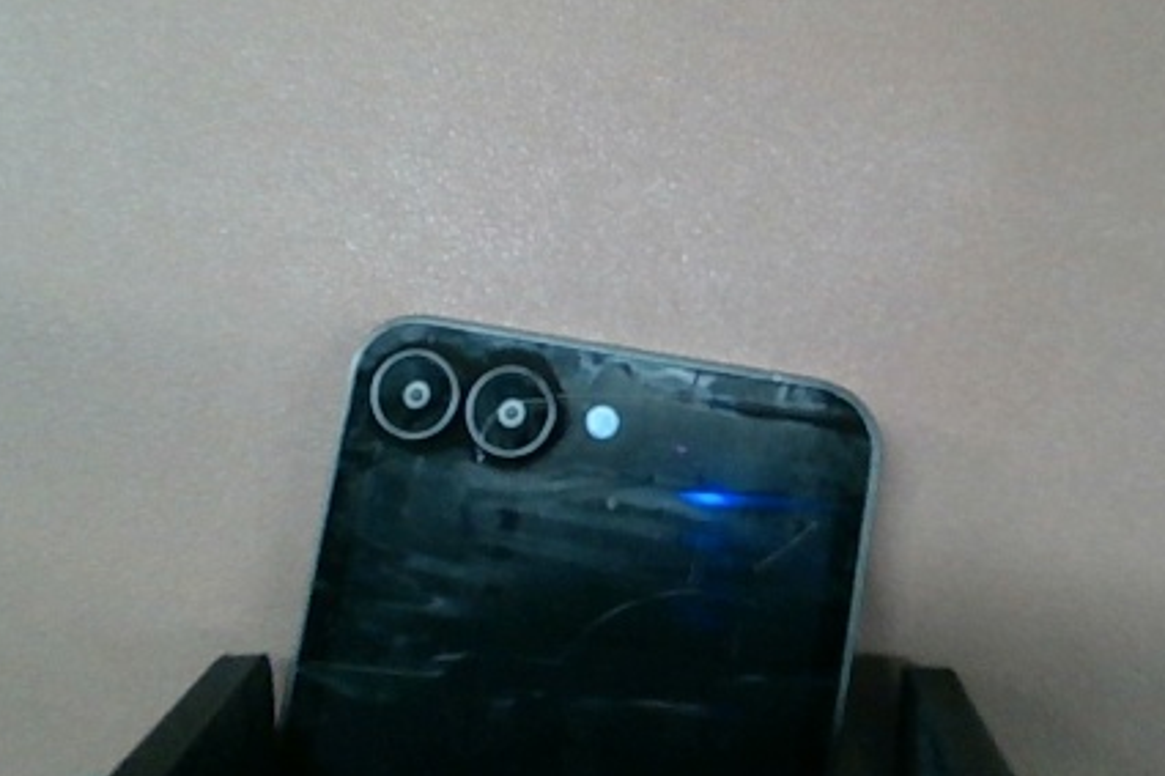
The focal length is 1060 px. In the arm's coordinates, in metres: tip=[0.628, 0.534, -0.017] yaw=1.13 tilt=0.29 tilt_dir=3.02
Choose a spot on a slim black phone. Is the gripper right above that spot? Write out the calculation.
Slim black phone: at (577, 653)
Spot straight below the gripper: (595, 689)
Error right in the picture ~ 0.002 m
Error up in the picture ~ 0.010 m
Picture right, in the arm's axes = (cos(yaw), sin(yaw)) = (cos(1.13), sin(1.13)) = (0.427, 0.904)
Picture up, in the arm's axes = (-sin(yaw), cos(yaw)) = (-0.904, 0.427)
Move = error right * picture right + error up * picture up = 0.002 * (0.427, 0.904) + 0.010 * (-0.904, 0.427) = (-0.008, 0.006) m
New position = tip + move = (0.628, 0.534) + (-0.008, 0.006) = (0.620, 0.540) m
Distance to move = sqrt((-0.008)**2 + 0.006**2) = 0.010 m
Lined up (within 0.02 m)? 0.010 < 0.02, so yes
